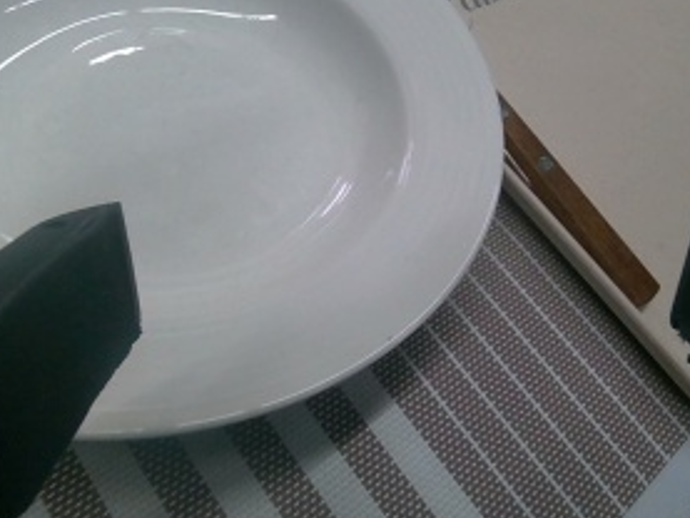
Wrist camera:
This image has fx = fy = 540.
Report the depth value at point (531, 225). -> In this image, the depth of point (531, 225) is roughly 20.2 centimeters.
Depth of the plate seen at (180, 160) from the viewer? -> The camera is separated from the plate seen at (180, 160) by 18.3 centimeters.
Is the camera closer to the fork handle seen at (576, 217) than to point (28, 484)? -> Nope.
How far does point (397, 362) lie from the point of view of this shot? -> The distance from the camera to point (397, 362) is 17.0 centimeters.
